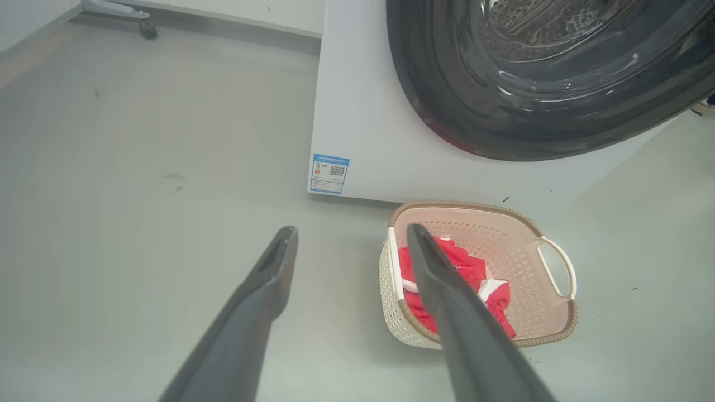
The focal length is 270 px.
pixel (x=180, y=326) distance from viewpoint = 414 mm
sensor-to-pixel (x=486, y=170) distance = 525 mm
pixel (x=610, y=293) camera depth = 628 mm
